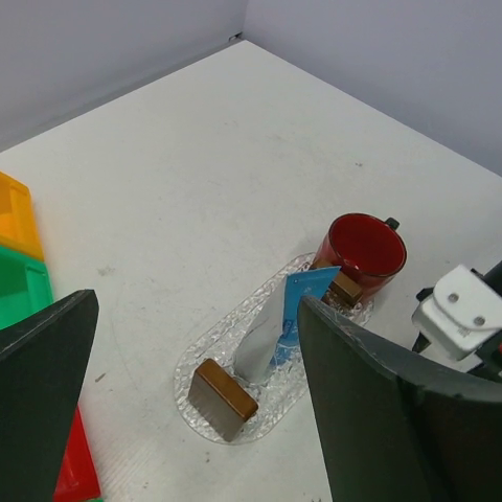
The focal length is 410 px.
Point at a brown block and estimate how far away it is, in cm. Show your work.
Location: (217, 396)
Opposite edges: (193, 373), (244, 424)
Size in pixels = √((244 - 193)² + (424 - 373)²) = 72 px
Actual size ≈ 5.9 cm
Depth = focal length · actual size / size in pixels = 410 · 5.9 / 72 = 33.6 cm
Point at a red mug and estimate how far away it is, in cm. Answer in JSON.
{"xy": [361, 243], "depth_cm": 50.3}
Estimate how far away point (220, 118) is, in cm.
70.4
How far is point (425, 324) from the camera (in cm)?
27.1
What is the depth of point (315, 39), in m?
0.832
